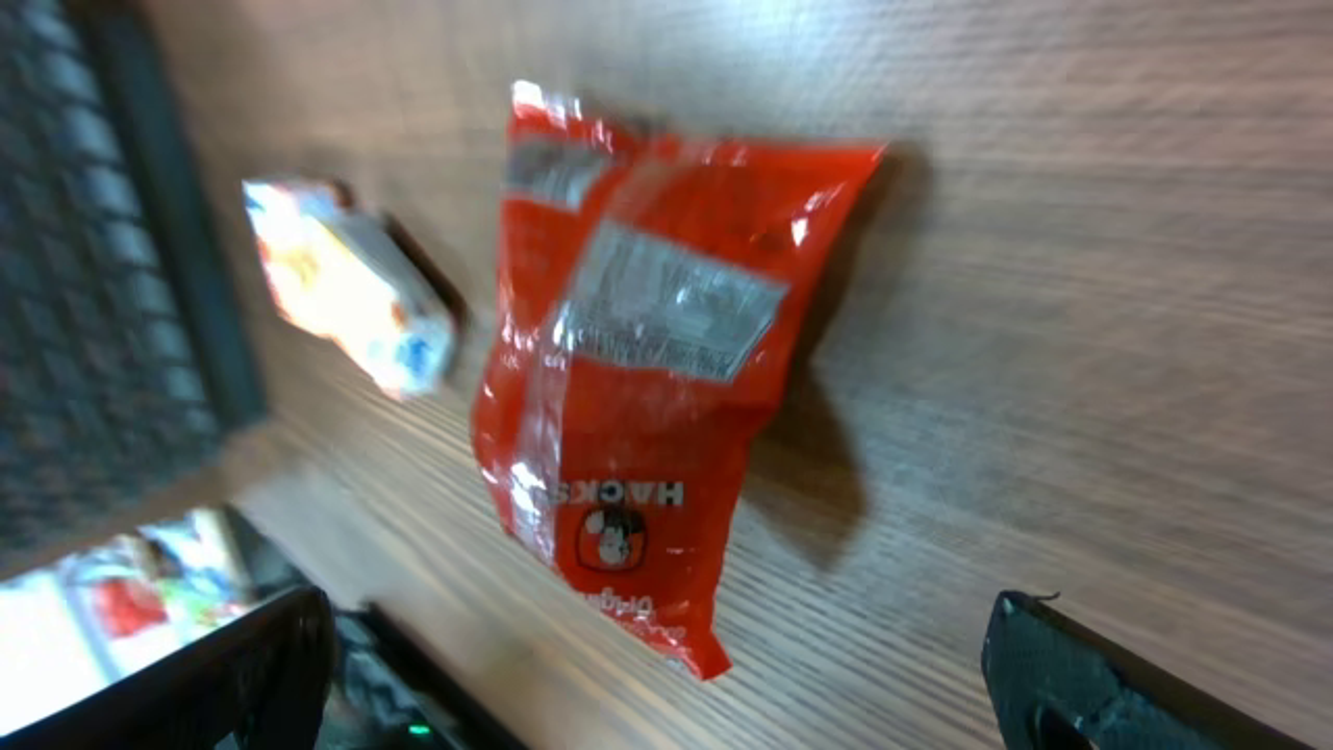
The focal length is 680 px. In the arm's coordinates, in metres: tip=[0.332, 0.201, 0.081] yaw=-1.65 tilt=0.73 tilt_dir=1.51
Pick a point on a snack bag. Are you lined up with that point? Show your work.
Snack bag: at (669, 232)
Going straight down, the gripper lands at: (925, 398)
Error right in the picture ≈ -0.044 m
Error up in the picture ≈ 0.039 m
Picture right, in the arm's axes = (cos(yaw), sin(yaw)) = (cos(-1.65), sin(-1.65)) = (-0.079, -0.997)
Picture up, in the arm's axes = (-sin(yaw), cos(yaw)) = (0.997, -0.079)
Move = error right × picture right + error up × picture up = -0.044 × (-0.079, -0.997) + 0.039 × (0.997, -0.079) = (0.042, 0.041) m
Target = tip + move = (0.332, 0.201) + (0.042, 0.041) = (0.374, 0.242) m
Length of the move = √(0.042² + 0.041²) = 0.059 m
Lined up (within 0.02 m)? 0.059 ≥ 0.02, so no
